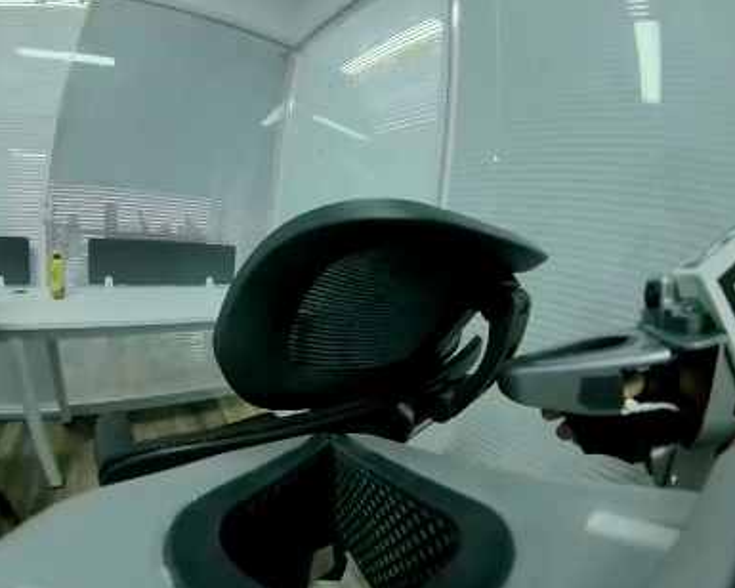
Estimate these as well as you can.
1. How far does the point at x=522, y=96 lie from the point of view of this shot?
73.0 cm
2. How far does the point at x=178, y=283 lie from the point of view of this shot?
143.6 cm
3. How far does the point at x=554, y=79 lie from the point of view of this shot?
65.5 cm
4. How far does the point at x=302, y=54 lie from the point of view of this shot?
155.7 cm
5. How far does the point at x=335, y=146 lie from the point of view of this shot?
131.6 cm
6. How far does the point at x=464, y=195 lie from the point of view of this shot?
88.2 cm
